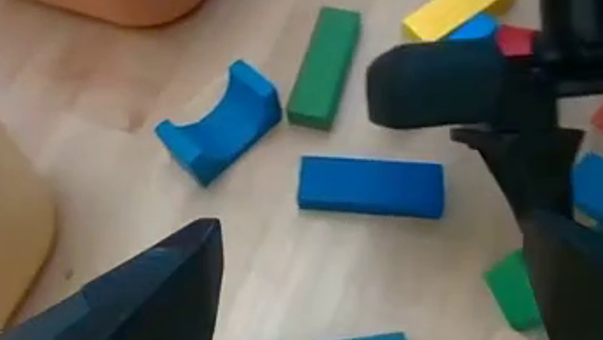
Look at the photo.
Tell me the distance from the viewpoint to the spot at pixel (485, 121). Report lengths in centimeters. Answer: 18.2 centimeters.
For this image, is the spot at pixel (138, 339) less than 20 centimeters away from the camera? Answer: Yes.
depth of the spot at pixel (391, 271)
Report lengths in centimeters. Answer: 27.3 centimeters.
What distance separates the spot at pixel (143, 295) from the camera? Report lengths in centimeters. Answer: 7.3 centimeters.
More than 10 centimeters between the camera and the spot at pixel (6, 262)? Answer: Yes.
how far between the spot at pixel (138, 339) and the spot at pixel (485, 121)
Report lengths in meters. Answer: 0.142 meters.
